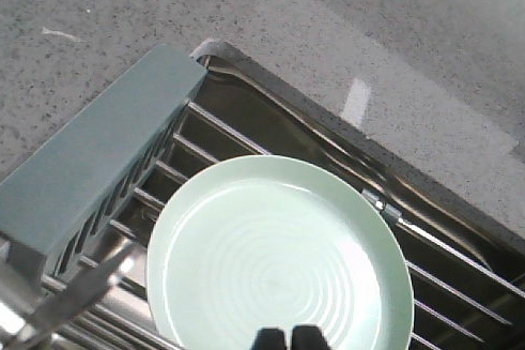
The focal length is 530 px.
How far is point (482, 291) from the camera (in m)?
0.461
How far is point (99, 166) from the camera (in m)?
0.289
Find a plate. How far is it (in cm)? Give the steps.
Position in the image: (264, 242)
Opposite edges: (148, 245), (411, 293)
Size in the image = √((411 − 148)² + (293 − 245)²) = 267 px
Real size ≈ 18.6 cm
Depth = focal length × real size ÷ size in the image = 530 × 18.6 ÷ 267 = 36.9 cm
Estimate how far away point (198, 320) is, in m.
0.333
